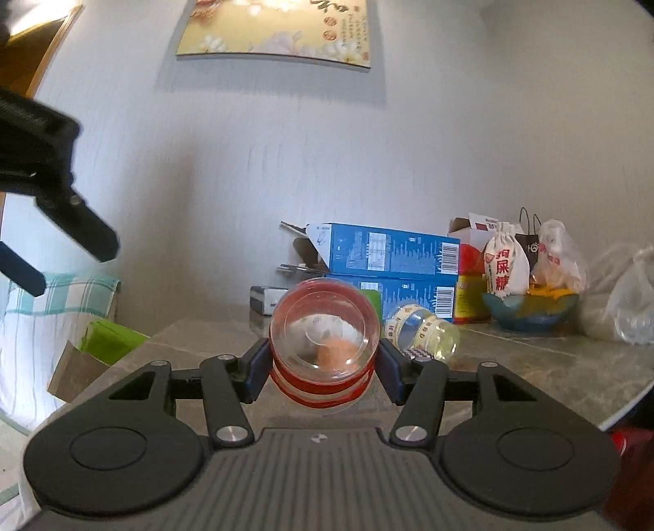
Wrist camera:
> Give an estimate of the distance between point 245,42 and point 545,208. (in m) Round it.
around 1.22 m
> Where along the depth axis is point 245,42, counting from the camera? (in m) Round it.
around 0.78 m
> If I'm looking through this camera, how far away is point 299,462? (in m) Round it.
around 0.05 m
